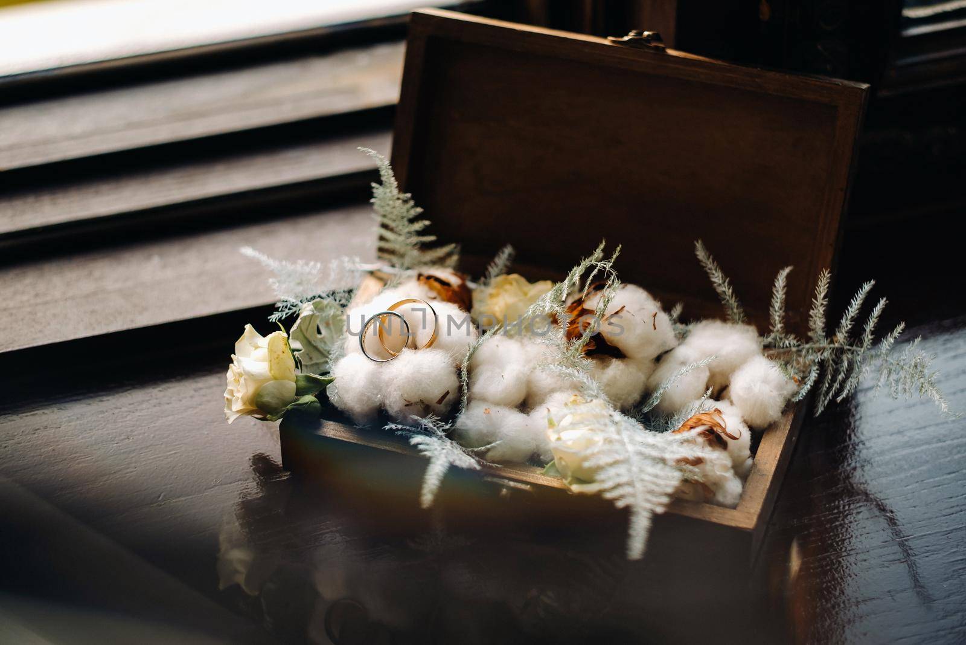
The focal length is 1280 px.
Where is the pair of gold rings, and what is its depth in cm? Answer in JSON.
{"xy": [404, 325], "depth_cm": 46.6}
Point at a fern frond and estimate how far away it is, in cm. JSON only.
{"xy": [635, 472], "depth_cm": 41.5}
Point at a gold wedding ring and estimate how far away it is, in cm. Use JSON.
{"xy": [408, 327], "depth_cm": 46.8}
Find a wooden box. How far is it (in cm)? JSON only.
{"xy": [616, 185], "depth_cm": 53.8}
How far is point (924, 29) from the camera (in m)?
0.637
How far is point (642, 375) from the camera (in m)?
0.477
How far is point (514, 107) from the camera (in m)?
0.544
